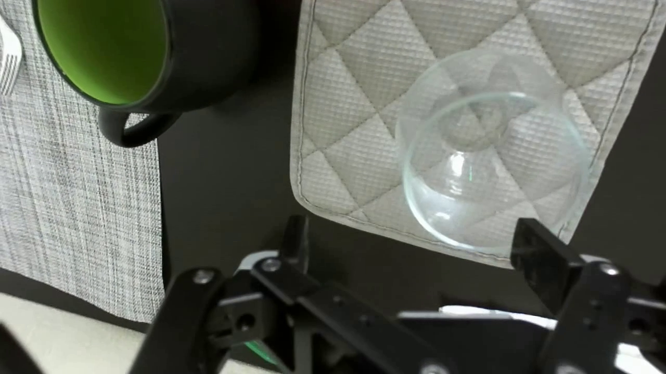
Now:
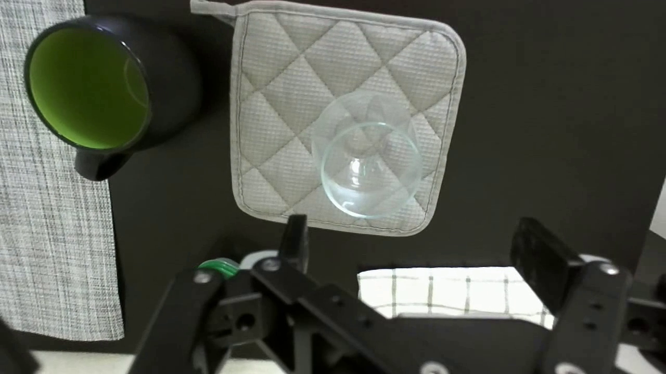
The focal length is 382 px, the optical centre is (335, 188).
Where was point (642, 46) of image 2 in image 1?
out of view
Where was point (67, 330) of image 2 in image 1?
[114, 305]
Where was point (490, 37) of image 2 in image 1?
out of view
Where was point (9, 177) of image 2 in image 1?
[67, 136]
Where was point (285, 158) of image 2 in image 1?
[360, 142]
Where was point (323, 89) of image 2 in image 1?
[423, 48]
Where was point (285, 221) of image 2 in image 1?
[351, 224]
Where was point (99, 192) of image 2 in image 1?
[149, 162]
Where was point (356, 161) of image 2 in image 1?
[458, 155]
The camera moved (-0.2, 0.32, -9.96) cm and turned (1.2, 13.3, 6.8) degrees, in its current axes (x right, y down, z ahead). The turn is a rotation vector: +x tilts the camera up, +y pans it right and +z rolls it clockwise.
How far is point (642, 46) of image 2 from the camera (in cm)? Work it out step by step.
Match in image 1: out of view, so can't triangulate
Depth by eye: about 33.2 cm
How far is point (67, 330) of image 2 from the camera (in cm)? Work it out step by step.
Match in image 1: (114, 305)
Lens distortion: small
Corrected for the turn = (114, 305) rotated by (-1.2, -13.3, -6.8) degrees = (-7, 373)
Parallax in x = -7 - 67 = -74 px
Pixels from centre = -7 - 335 = -342 px
Depth = (focal length * move right - pixels from centre * move ahead) / parallax = (382 * (-0.2) - (-342) * (-9.96)) / (-74) = (-76.4 - 3406.32) / (-74) = -3482.72 / (-74) = 47.1 cm
